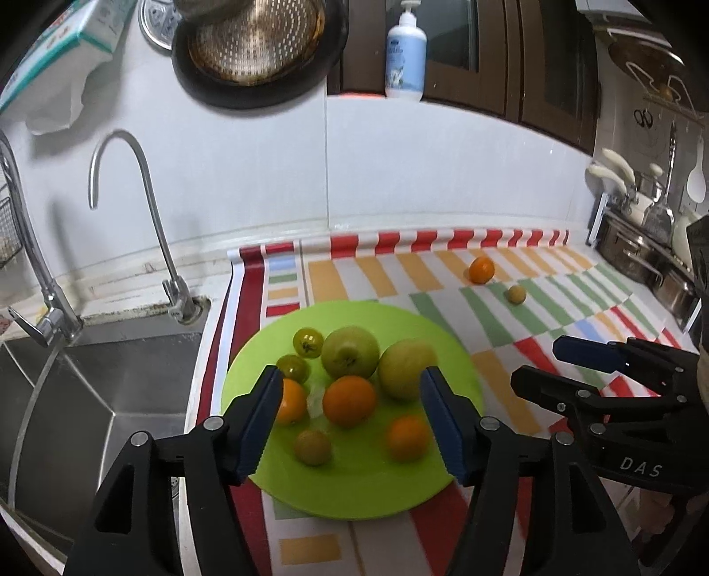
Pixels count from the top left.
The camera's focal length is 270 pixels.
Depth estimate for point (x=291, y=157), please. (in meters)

Roughly 0.333 m

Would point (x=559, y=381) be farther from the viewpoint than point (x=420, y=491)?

No

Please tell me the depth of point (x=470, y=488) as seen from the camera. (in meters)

Roughly 0.155 m

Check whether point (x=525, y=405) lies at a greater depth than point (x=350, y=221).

No

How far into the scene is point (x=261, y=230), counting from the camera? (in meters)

Roughly 0.389 m

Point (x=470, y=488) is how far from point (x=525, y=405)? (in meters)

Roughly 0.102 m

